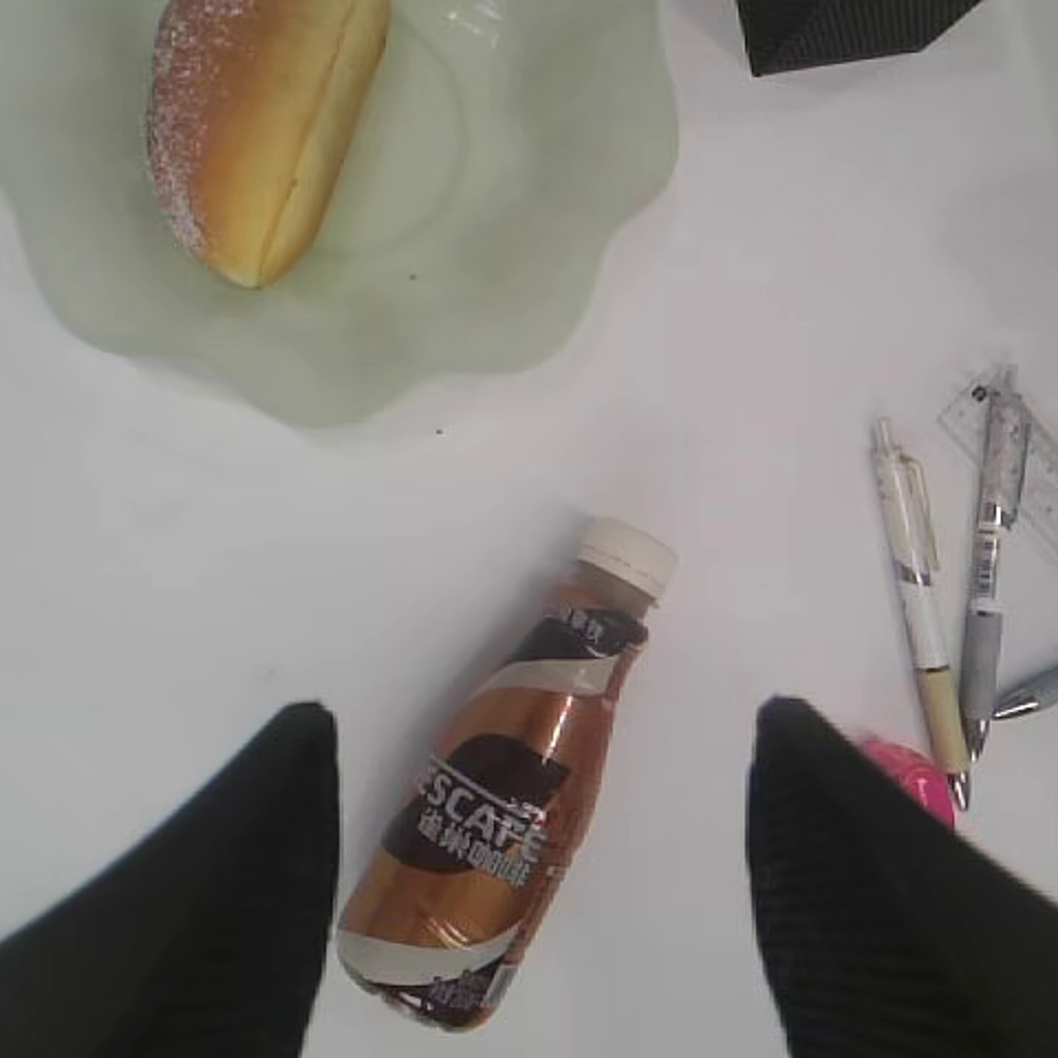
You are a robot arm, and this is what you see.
Q: The coffee bottle less wide than 4 inches?
A: yes
Q: What's your best estimate of how long the coffee bottle is in inches?
A: 6.4 inches
Q: How far is the bread from me, looking through this camera in inches?
A: 12.6 inches
